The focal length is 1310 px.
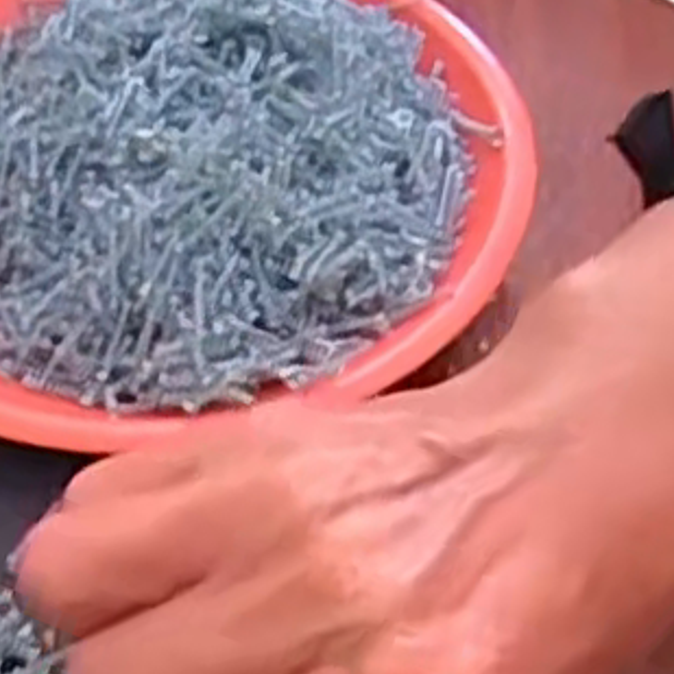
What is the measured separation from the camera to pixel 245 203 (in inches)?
12.66

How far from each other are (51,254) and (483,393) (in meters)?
0.136

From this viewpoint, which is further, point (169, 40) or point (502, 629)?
point (169, 40)

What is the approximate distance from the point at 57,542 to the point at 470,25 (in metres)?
0.234

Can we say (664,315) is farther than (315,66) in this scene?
No

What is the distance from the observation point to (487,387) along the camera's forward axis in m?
0.248

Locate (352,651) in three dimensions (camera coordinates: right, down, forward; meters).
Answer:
(0.002, 0.048, 0.199)

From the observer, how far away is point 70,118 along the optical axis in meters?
0.344

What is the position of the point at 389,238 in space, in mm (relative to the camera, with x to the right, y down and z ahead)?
(13, -25, 331)

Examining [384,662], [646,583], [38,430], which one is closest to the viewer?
[384,662]

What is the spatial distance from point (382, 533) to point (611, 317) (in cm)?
6.4

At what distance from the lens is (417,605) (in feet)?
0.662

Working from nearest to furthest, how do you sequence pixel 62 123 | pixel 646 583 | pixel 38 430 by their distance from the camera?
1. pixel 646 583
2. pixel 38 430
3. pixel 62 123

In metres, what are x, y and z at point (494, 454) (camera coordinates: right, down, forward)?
(0.027, 0.020, 0.226)

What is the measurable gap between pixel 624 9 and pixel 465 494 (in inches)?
10.15

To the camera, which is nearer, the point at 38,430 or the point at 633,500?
the point at 633,500

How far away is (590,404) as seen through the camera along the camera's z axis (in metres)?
0.233

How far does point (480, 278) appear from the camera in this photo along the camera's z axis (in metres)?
0.325

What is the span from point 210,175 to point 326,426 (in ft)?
0.381

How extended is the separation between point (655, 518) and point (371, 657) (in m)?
0.057

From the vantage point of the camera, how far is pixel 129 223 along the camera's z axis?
315mm

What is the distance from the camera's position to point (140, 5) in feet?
1.218

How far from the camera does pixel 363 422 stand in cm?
23.1
